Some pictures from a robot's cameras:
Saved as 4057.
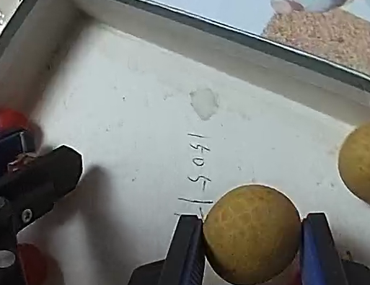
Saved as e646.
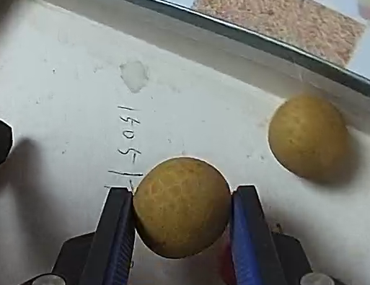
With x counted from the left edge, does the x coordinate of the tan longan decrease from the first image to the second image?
yes
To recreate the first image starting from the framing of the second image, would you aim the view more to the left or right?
left
